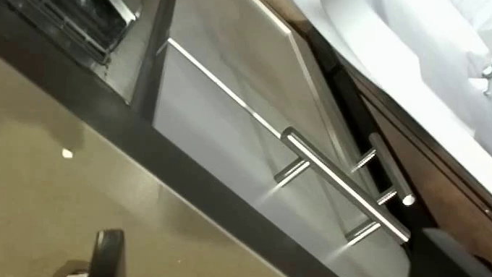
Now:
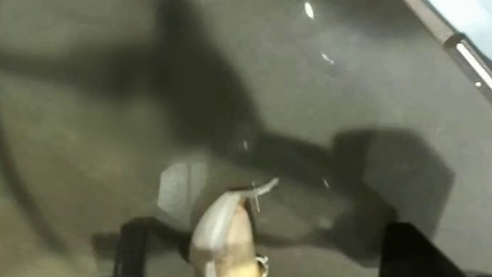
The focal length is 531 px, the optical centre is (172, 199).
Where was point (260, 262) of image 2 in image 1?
out of view
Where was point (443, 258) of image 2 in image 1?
on the gripper
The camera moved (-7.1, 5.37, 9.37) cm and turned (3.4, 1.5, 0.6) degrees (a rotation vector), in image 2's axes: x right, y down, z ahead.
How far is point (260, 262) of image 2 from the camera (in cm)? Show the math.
Same point in image 1: out of view, so can't triangulate
Estimated depth ≈ 17.2 cm
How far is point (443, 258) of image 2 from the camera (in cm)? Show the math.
Same point in image 1: it moves with the camera, so can't triangulate
Estimated depth ≈ 13.6 cm
